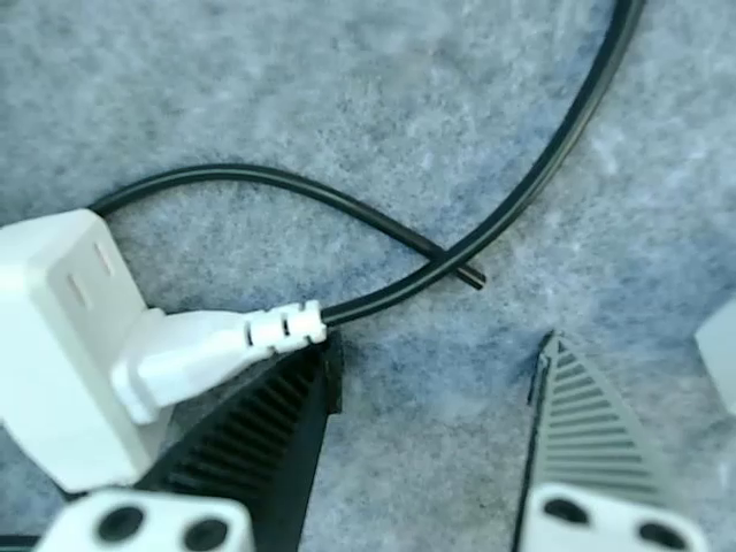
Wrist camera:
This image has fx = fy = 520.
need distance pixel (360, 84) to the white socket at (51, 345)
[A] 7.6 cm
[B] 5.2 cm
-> A
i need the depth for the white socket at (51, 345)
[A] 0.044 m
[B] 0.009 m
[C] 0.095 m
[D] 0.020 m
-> C
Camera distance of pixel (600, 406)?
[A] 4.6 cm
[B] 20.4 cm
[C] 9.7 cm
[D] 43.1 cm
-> C
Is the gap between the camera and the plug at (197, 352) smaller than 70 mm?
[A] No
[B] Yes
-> A
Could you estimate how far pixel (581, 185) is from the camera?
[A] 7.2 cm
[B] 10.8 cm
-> B
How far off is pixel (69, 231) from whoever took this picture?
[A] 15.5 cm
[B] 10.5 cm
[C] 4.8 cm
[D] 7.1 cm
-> B
